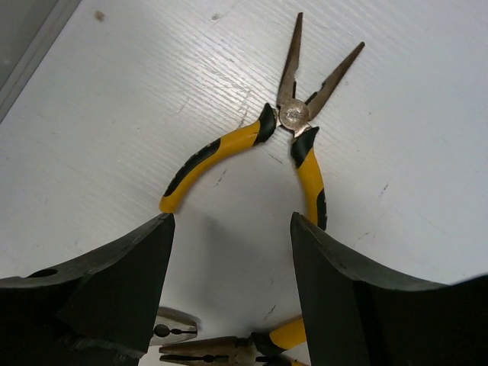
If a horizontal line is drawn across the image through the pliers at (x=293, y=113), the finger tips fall below it.
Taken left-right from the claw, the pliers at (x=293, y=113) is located 4 centimeters right.
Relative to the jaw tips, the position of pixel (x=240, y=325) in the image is lower.
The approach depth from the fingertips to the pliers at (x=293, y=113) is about 7 centimeters.
